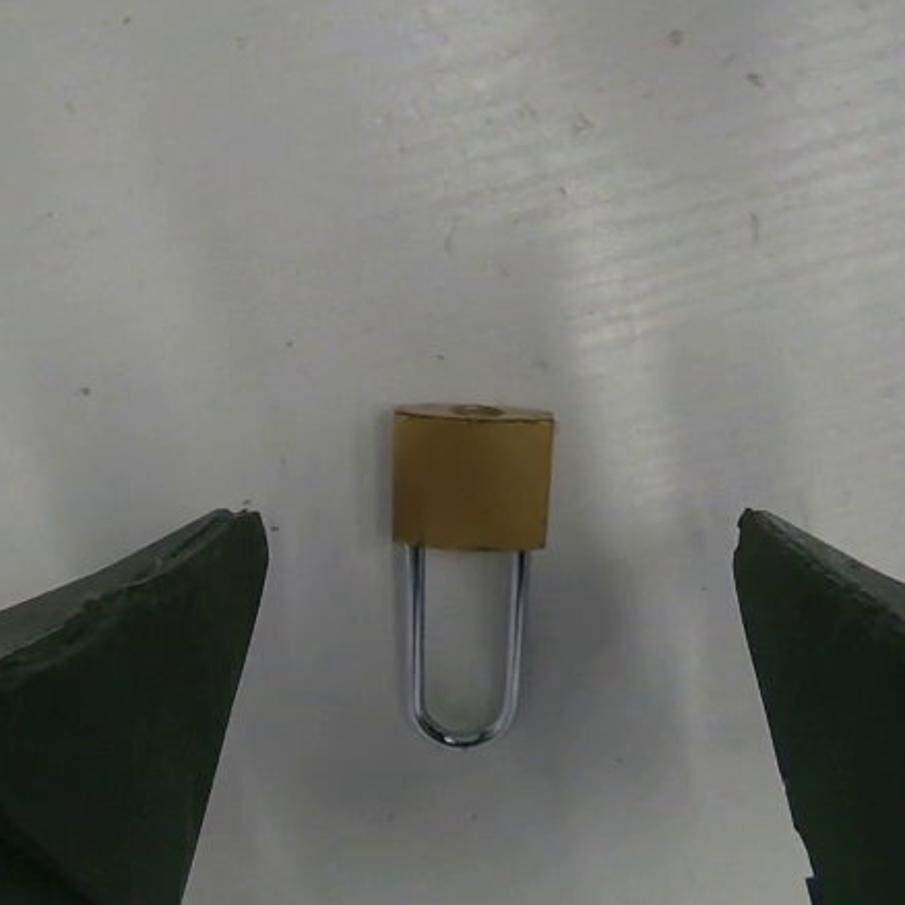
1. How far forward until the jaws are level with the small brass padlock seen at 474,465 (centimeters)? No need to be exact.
1 cm.
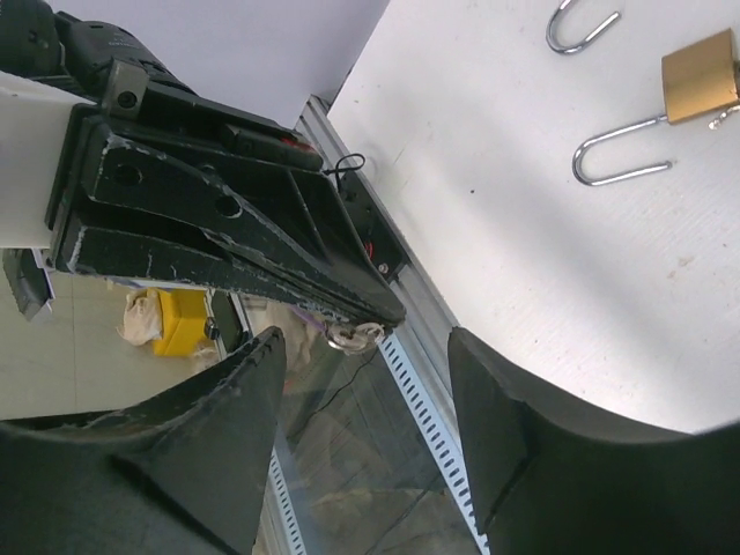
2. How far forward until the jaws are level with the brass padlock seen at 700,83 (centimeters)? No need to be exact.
25 cm.
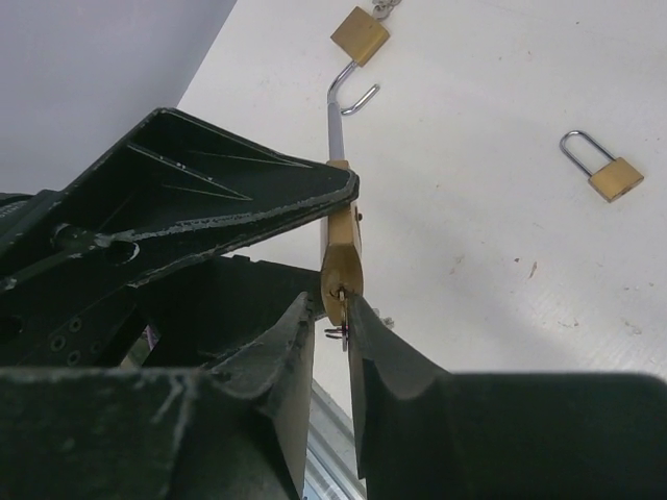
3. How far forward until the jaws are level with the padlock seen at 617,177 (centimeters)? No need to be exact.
18 cm.
